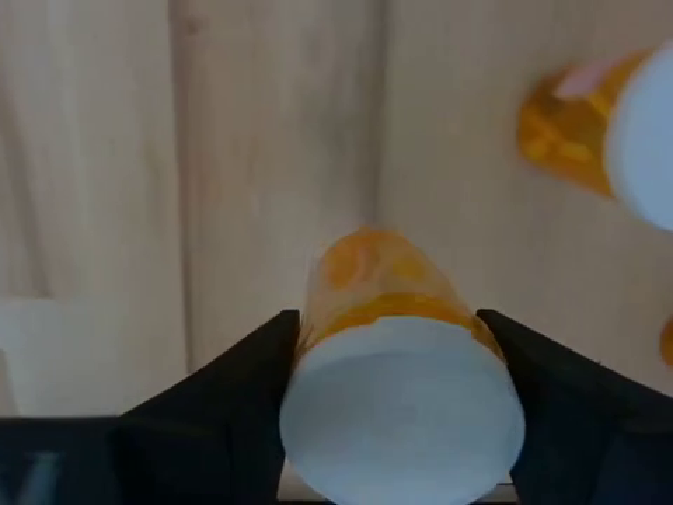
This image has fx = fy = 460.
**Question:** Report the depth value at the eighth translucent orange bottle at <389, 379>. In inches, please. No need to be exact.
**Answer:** 3 in, roughly.

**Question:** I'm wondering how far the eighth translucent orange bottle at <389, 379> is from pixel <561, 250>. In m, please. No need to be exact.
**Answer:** roughly 0.14 m

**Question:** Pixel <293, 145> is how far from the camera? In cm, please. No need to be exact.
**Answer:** Close to 21 cm.

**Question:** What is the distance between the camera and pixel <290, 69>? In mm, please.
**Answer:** It's about 198 mm away.

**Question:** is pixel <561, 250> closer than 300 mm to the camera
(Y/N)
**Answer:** Y

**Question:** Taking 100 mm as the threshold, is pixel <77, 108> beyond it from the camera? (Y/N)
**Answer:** Y

